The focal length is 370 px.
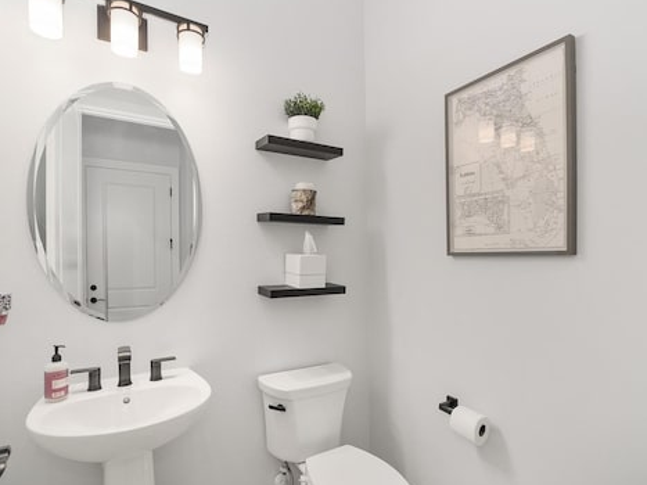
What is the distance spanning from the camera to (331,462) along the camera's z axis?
1.45 meters

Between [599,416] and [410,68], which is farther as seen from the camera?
[410,68]

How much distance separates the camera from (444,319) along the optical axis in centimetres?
159

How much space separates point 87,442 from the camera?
0.99m

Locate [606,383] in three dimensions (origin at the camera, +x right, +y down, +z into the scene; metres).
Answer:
(0.82, 0.41, 1.10)

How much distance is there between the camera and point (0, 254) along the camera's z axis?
1197 millimetres

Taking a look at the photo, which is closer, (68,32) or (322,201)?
(68,32)

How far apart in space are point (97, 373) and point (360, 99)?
1.77 meters

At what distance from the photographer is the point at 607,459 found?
109 centimetres

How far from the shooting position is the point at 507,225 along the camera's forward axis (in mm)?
1340

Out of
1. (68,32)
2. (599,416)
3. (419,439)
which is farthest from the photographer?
(419,439)

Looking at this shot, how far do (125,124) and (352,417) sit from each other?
5.71ft

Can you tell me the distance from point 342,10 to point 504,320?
1.73 metres

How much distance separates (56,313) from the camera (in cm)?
127

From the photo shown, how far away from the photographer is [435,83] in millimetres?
1643

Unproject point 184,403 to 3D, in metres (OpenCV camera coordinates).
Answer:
(-0.49, 0.57, 1.27)

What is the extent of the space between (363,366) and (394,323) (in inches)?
13.4

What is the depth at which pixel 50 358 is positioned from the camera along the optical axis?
1255 millimetres

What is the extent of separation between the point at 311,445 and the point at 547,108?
1.55 m

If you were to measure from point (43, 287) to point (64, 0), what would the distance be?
998 mm

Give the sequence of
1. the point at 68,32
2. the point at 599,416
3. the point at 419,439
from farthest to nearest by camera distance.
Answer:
1. the point at 419,439
2. the point at 68,32
3. the point at 599,416

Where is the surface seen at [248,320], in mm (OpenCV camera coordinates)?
(-339, 354, 1650)

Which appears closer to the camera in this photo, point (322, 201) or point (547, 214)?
point (547, 214)
